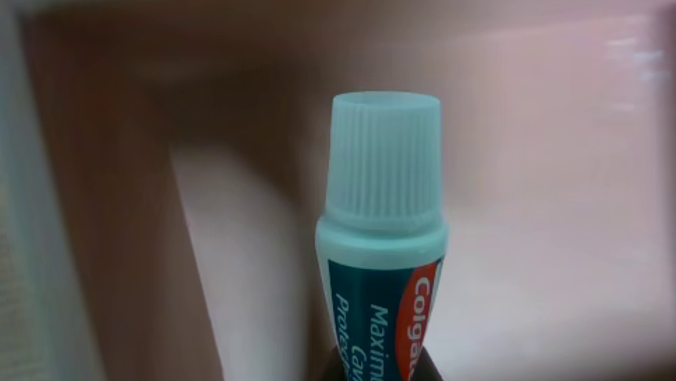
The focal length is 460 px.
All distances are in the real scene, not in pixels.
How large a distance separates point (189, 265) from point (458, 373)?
0.353ft

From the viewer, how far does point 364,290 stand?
0.065 m

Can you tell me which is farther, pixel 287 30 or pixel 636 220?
pixel 636 220

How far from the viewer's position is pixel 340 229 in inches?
2.69

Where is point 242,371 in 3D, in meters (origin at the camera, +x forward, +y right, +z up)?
(0.160, -0.033, -0.064)

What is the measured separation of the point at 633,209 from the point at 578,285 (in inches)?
1.47

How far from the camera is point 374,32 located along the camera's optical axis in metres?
0.151

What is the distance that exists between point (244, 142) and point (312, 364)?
3.24 inches

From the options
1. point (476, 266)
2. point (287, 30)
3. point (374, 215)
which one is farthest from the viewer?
point (476, 266)

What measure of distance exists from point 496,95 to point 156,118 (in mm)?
115

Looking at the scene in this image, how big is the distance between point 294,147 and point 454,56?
0.209 feet

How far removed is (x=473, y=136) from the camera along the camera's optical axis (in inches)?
6.37

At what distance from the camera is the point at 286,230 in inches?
6.15

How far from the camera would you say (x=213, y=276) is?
15.6 cm

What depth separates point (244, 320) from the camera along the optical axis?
0.519ft

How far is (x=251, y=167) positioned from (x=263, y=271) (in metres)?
0.036

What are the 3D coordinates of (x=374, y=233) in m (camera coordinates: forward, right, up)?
(0.067, 0.005, -0.006)

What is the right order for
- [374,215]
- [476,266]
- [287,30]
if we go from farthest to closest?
[476,266], [287,30], [374,215]

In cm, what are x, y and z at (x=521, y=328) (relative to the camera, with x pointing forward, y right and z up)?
(17.2, 7.2, -5.4)

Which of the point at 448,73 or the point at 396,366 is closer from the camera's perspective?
the point at 396,366

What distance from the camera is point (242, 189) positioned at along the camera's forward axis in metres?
0.153

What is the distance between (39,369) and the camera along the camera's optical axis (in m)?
0.153

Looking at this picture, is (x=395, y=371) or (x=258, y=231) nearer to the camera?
(x=395, y=371)
